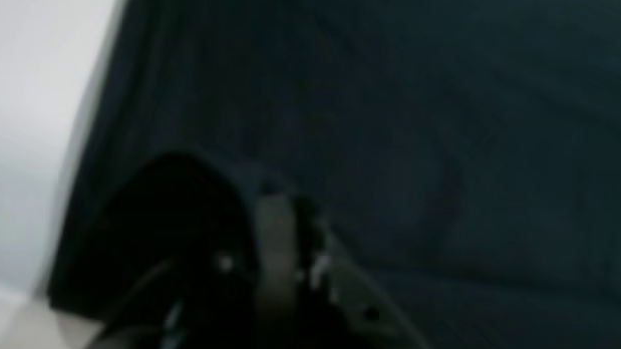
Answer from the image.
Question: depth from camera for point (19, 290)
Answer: Approx. 189 millimetres

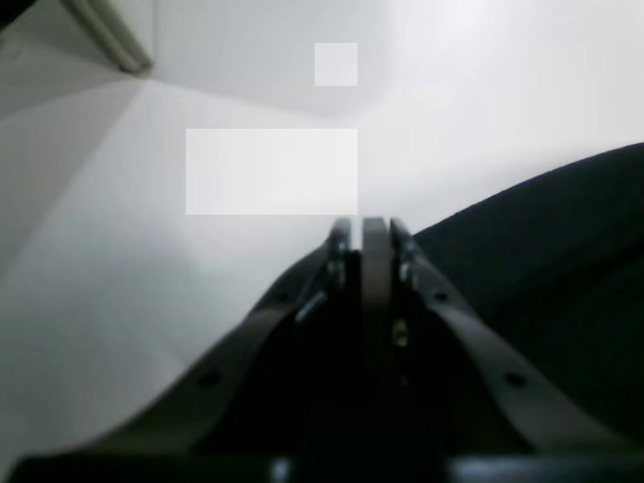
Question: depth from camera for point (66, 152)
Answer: Approx. 300 millimetres

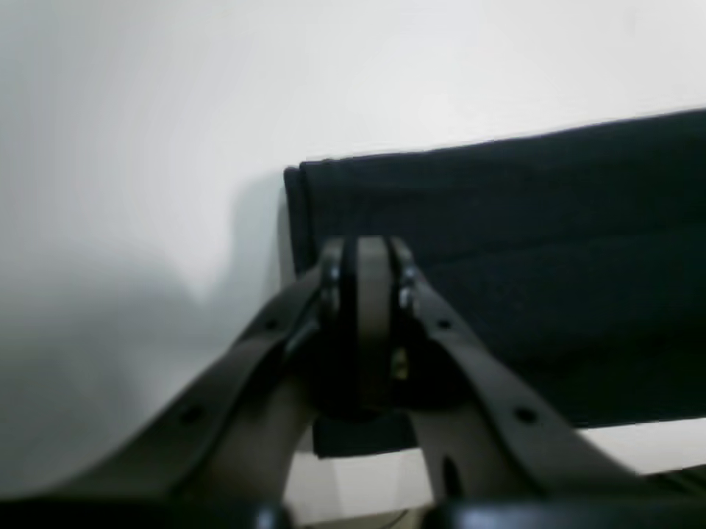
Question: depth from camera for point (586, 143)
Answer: Approx. 196 millimetres

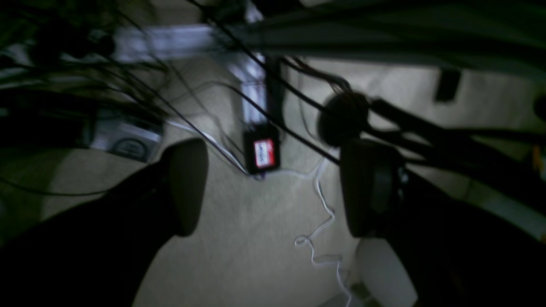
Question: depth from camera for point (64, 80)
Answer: Approx. 454 millimetres

